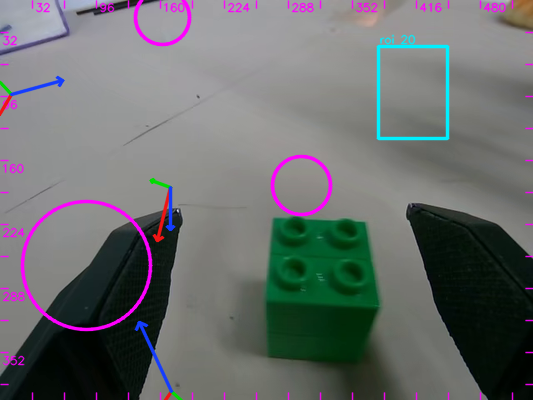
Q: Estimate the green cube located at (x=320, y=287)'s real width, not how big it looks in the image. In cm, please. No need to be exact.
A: 3 cm
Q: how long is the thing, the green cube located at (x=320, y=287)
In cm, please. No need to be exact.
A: 5 cm
